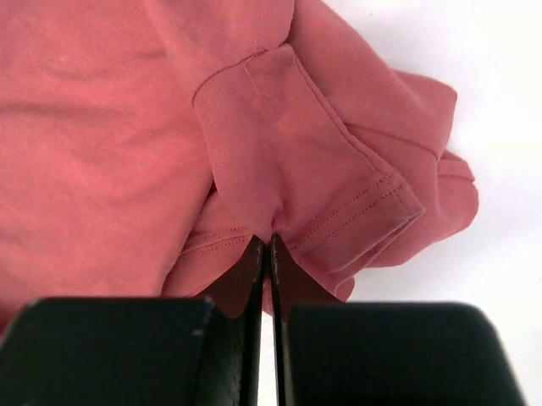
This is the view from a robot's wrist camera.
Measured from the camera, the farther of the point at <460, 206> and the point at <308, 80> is the point at <460, 206>.
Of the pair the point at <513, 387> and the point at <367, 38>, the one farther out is the point at <367, 38>.
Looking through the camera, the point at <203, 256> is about 16.3 centimetres away.
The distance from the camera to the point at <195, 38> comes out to 13.4 centimetres.
